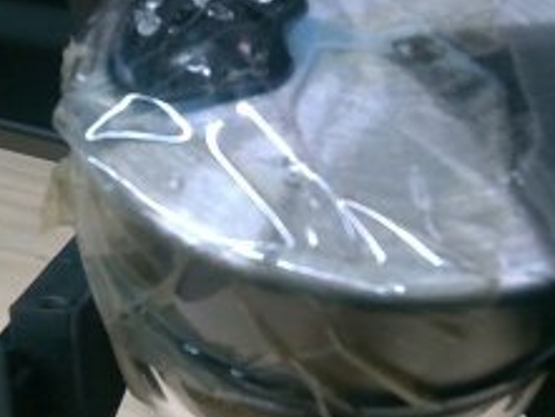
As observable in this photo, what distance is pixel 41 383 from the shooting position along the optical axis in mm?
72

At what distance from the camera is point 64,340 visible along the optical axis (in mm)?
70

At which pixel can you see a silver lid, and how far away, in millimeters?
(380, 111), 61 millimeters

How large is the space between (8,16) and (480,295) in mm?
307

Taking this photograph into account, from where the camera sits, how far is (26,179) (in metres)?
0.216

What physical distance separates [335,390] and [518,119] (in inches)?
1.42

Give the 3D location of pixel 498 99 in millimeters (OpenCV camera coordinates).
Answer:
(25, -13, 64)

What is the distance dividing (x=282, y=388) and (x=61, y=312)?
32mm

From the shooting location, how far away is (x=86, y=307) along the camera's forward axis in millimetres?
73

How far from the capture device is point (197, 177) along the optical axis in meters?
0.053

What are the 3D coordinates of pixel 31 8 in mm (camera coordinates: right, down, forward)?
(-134, -109, 292)

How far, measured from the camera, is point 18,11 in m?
0.290

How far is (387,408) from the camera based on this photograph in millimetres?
57

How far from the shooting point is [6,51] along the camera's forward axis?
262 millimetres
